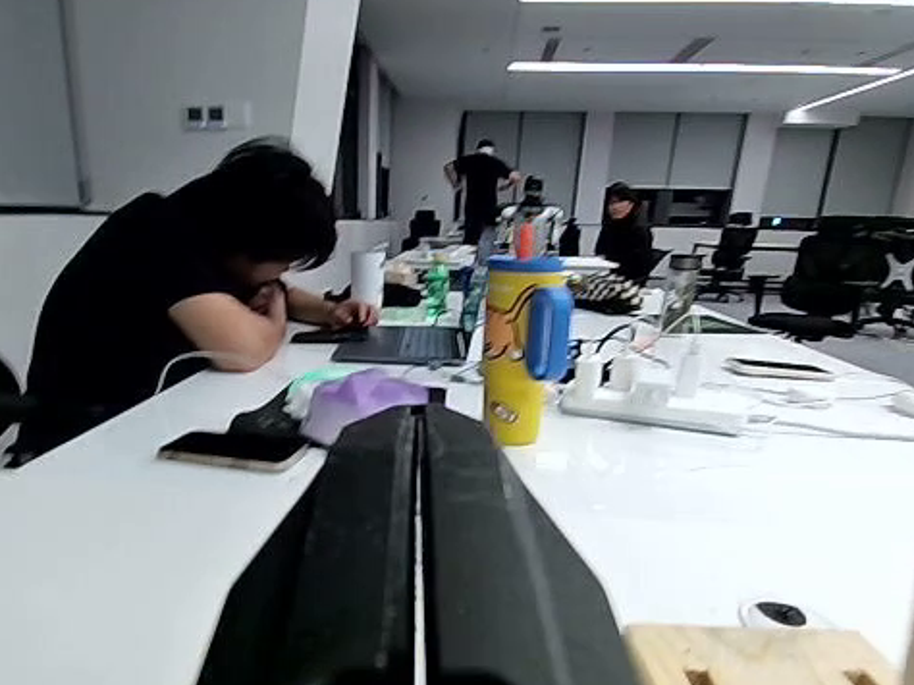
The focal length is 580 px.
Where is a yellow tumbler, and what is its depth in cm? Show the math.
Location: (527, 294)
Opposite edges: (520, 444), (532, 259)
Size in pixels = √((532 − 520)² + (444 − 259)²) = 185 px
Physical size ≈ 20.8 cm
Depth = focal length × physical size ÷ size in pixels = 580 × 20.8 ÷ 185 = 65.2 cm
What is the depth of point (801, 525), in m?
0.503
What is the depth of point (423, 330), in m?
1.267
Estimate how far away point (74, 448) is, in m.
0.609
